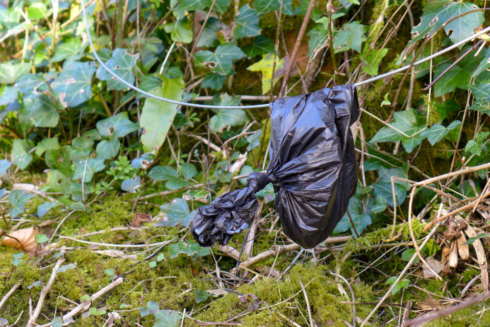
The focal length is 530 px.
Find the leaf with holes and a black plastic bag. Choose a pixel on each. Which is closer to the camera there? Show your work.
Leaf with holes: at (160, 113), depth ≈ 69.1 cm
Black plastic bag: at (296, 171), depth ≈ 46.8 cm
Comparison: 46.8 < 69.1
Closer to the camera: black plastic bag
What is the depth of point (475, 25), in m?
0.533
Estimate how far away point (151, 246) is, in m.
0.614
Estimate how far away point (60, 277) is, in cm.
58.1
